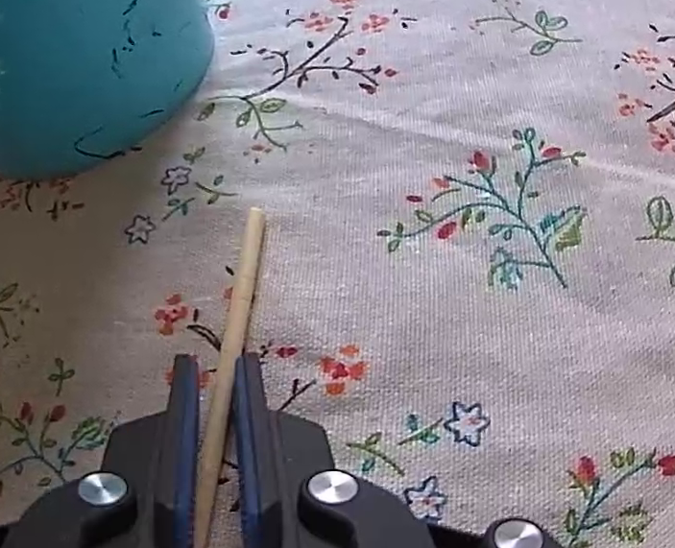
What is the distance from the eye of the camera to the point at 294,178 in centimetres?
15.8

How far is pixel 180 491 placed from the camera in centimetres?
8.4

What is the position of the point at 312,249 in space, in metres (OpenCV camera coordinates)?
(-0.006, -0.006, 0.146)

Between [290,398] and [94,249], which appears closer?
[290,398]

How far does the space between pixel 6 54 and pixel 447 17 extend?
137 millimetres

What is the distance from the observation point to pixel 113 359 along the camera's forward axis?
138mm

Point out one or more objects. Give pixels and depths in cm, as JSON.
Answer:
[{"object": "floral tablecloth", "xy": [603, 88], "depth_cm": 15.5}]

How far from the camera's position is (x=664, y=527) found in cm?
9.7

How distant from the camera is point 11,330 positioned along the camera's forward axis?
0.147m

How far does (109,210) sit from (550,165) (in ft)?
0.409

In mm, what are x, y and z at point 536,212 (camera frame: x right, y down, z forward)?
(50, -14, 140)

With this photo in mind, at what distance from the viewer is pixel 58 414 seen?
132 mm

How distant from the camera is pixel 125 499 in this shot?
0.077 m

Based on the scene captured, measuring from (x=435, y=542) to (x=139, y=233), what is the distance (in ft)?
0.379

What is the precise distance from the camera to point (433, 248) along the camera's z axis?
14.0cm

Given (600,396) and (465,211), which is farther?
(465,211)

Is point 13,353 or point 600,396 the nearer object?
point 600,396
